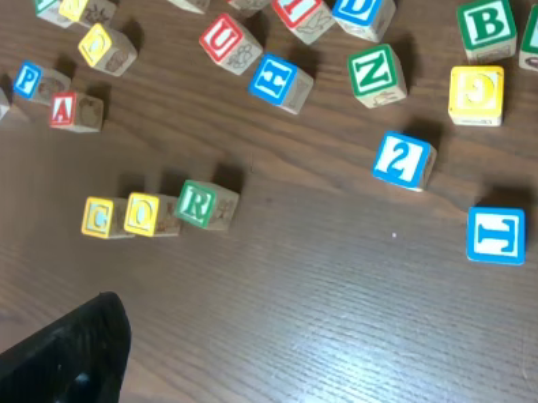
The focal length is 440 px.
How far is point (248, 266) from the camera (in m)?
0.33
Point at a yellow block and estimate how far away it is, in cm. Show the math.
Position in the image: (142, 211)
Edge pixels: (138, 233), (146, 195)
Size in pixels = √((146 - 138)² + (233 - 195)²) = 39 px
Actual size ≈ 2.9 cm
Distance from the camera = focal length · actual size / size in pixels = 440 · 2.9 / 39 = 32.7 cm
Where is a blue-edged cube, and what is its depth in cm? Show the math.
Position in the image: (496, 223)
Edge pixels: (467, 236), (525, 236)
Size in pixels = 525 - 467 = 58 px
Actual size ≈ 3.0 cm
Distance from the camera = focal length · actual size / size in pixels = 440 · 3.0 / 58 = 22.8 cm
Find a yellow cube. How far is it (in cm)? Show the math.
Position in the image: (478, 81)
Edge pixels: (476, 67), (476, 124)
Size in pixels = 124 - 67 = 57 px
Actual size ≈ 3.4 cm
Distance from the camera = focal length · actual size / size in pixels = 440 · 3.4 / 57 = 26.2 cm
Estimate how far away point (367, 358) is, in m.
0.29
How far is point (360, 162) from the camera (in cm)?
31.1
